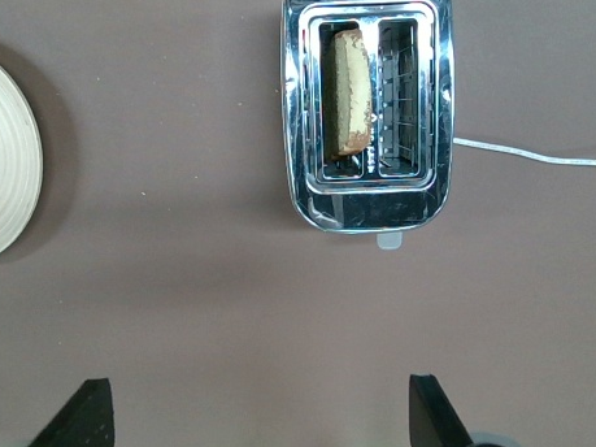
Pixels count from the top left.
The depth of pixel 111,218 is 663 mm.
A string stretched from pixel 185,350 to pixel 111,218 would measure 207 mm.
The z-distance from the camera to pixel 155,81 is 623 mm.
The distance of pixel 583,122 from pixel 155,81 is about 540 mm.
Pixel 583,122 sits 622 mm from the camera.
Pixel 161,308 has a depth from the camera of 689 mm.
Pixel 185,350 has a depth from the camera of 702 mm.
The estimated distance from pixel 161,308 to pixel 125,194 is 163 mm.
